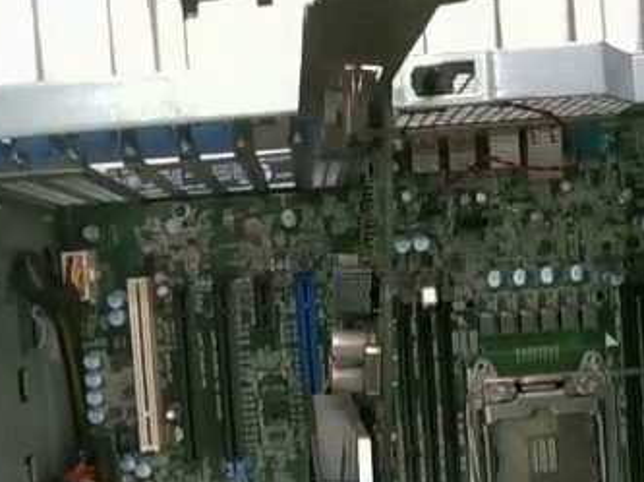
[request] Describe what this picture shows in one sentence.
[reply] The picture shows the inside of an open computer case, with a green motherboard, expansion slots, a processor socket and a metal rear panel.
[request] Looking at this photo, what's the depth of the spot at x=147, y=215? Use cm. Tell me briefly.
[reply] The spot at x=147, y=215 appears at a camera distance of 39cm.
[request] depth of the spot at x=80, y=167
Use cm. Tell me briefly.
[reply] The z-distance from the camera to the spot at x=80, y=167 is 28cm.
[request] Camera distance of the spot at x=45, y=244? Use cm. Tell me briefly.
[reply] Seen from the camera, the spot at x=45, y=244 lies at a depth of 36cm.
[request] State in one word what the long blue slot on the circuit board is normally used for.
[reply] Expansion
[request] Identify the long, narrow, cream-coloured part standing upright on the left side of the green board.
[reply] It is an expansion slot on the motherboard.
